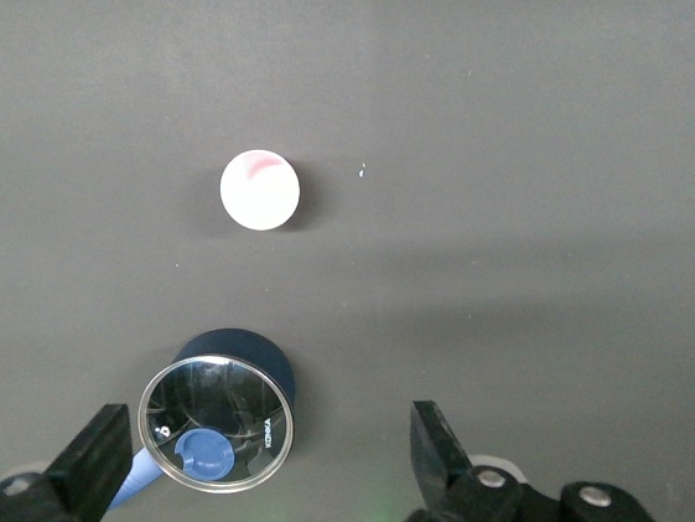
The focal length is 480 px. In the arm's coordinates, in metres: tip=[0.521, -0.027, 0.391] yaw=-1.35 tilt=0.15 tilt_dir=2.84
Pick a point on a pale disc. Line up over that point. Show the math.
Pale disc: pixel (259, 190)
Spot straight below the gripper: (319, 232)
Gap right in the image ≈ -0.055 m
Gap up in the image ≈ 0.054 m
Image right, in the arm's axes = (cos(yaw), sin(yaw)) = (cos(-1.35), sin(-1.35)) = (0.219, -0.976)
Image up, in the arm's axes = (-sin(yaw), cos(yaw)) = (0.976, 0.219)
Move = gap right * image right + gap up * image up = -0.055 * (0.219, -0.976) + 0.054 * (0.976, 0.219) = (0.041, 0.066) m
Target = tip + move = (0.521, -0.027) + (0.041, 0.066) = (0.562, 0.039) m
Distance to move = sqrt(0.041^2 + 0.066^2) = 0.078 m
Lined up to begin with (within 0.02 m)? 0.078 >= 0.02, so no
